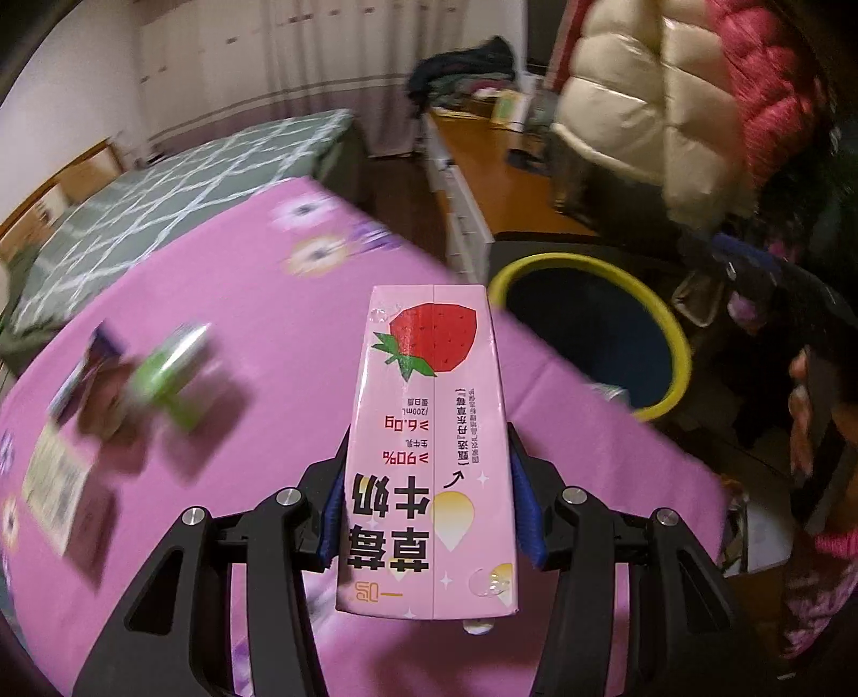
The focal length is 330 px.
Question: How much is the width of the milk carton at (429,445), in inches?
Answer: 1.9 in

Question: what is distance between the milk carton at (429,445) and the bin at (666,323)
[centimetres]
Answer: 36.5 cm

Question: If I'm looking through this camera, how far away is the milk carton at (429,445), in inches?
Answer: 3.7 in

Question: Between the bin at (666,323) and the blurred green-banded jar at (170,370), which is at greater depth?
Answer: The bin

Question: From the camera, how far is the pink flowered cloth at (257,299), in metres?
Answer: 0.252 m

